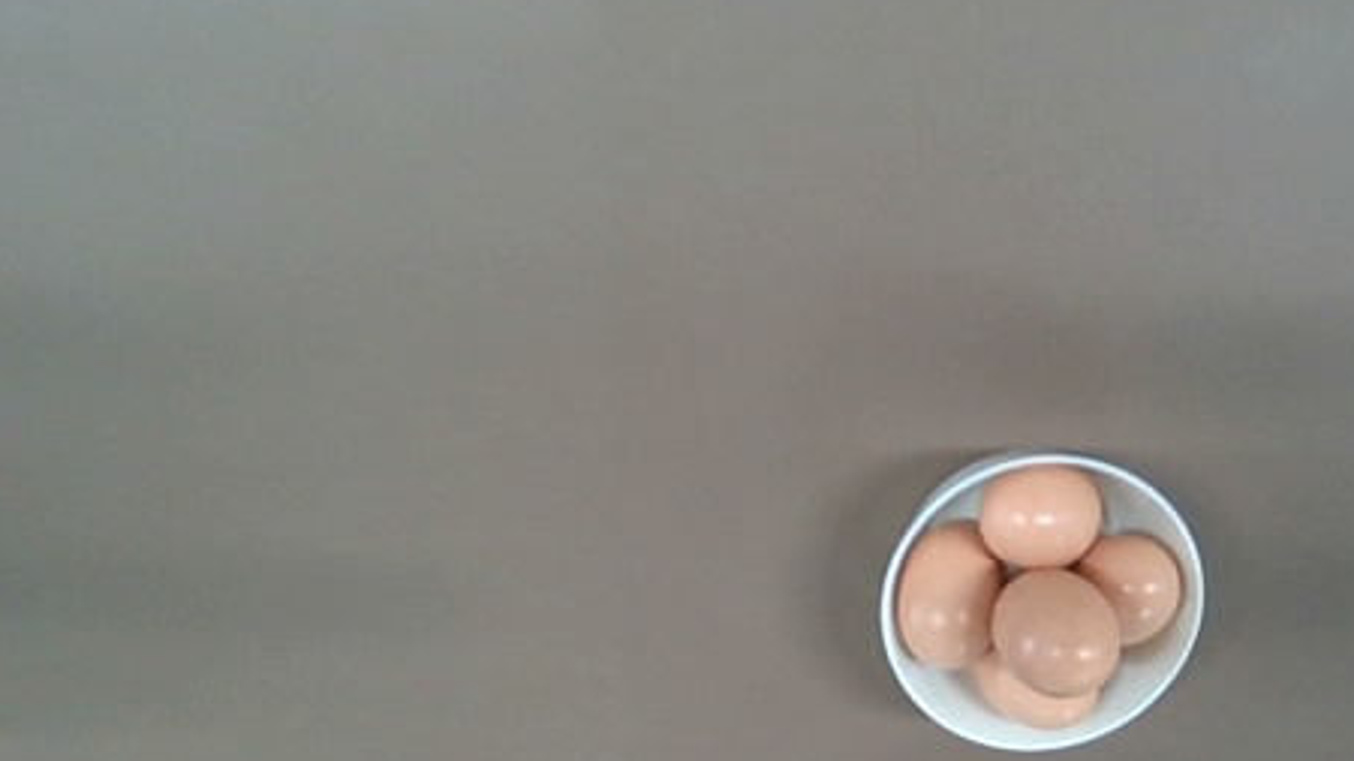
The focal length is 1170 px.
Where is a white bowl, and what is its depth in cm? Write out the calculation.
Location: (949, 699)
Opposite edges: (883, 603), (1202, 603)
Size in the image = 1202 - 883 = 319 px
Real size ≈ 11.8 cm
Distance from the camera = focal length × real size / size in the image = 1170 × 11.8 / 319 = 43.3 cm
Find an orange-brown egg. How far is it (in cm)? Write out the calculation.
Location: (949, 582)
Opposite edges: (933, 666), (961, 522)
Size in the image = √((961 - 933)² + (666 - 522)²) = 147 px
Real size ≈ 5.4 cm
Distance from the camera = focal length × real size / size in the image = 1170 × 5.4 / 147 = 43.0 cm
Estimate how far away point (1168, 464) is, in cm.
45.3
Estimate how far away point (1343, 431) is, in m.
0.45
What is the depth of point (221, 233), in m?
0.41
